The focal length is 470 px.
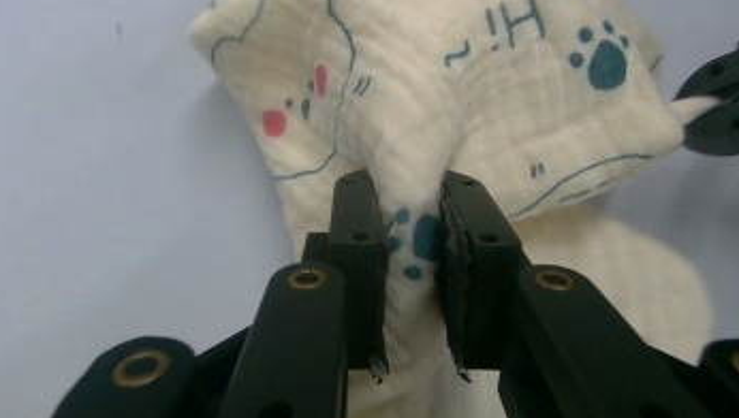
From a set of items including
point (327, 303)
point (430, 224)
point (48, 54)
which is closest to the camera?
point (327, 303)

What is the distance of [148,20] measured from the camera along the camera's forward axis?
162 millimetres

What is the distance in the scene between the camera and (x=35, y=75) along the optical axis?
0.492 feet

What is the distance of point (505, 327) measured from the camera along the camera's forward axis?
78mm

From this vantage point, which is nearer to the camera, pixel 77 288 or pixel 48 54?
pixel 77 288

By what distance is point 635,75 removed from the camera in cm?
9.5

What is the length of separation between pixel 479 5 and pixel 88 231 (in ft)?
0.399

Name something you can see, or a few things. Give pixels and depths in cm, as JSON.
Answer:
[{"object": "cloth", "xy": [477, 84], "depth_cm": 9.2}]

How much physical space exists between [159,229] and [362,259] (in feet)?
0.284

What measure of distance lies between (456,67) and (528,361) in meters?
0.054

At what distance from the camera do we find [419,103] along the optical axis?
8.6 centimetres

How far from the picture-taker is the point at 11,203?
13.5 cm

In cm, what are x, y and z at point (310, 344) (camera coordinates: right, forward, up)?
(-0.7, 5.8, -1.7)

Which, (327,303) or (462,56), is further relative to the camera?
(462,56)

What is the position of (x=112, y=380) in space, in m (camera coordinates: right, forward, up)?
(-0.030, 0.053, -0.020)

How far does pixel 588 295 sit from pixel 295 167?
0.242 feet

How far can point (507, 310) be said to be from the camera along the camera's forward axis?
3.03 inches

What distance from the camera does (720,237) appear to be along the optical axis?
158mm
